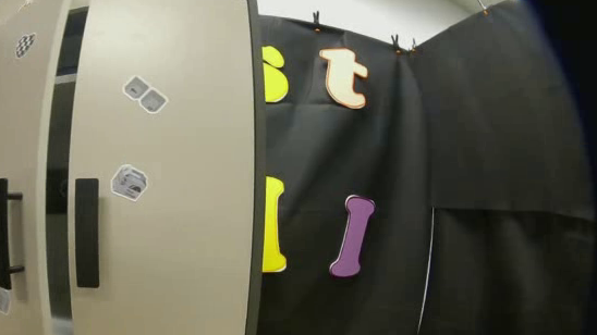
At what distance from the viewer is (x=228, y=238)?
41.2cm

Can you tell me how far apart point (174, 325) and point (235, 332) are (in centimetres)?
8.9

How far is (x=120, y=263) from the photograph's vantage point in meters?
0.34

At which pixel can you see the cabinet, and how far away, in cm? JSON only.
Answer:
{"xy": [113, 197], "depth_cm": 34.7}

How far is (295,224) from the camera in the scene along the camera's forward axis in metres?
0.99

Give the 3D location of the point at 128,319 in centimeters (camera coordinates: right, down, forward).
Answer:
(-20.7, 21.0, 32.6)

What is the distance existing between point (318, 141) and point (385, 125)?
0.31 m

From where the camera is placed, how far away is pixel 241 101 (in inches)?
18.04

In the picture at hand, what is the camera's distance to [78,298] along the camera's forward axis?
0.980ft

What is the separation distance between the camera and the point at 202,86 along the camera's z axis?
0.43 m

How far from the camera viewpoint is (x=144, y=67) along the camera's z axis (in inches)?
15.60

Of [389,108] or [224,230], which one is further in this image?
[389,108]

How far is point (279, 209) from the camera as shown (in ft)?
3.20

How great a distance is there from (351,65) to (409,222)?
67.1 cm

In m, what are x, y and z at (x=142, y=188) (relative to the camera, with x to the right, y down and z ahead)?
(-0.186, 0.025, 0.367)

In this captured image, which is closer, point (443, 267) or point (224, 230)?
point (224, 230)

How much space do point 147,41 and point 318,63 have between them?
81.8cm
